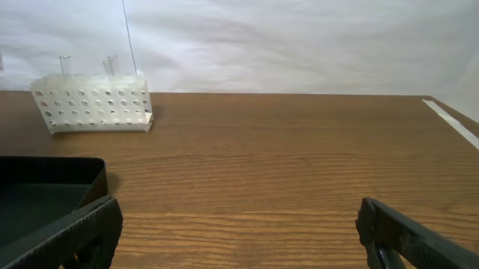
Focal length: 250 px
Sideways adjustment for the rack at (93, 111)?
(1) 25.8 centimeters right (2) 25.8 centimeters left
(2)
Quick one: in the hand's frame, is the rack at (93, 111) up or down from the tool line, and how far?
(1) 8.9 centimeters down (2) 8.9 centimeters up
(1)
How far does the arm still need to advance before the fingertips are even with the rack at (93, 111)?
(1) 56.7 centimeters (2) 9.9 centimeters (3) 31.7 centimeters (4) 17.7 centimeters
(3)
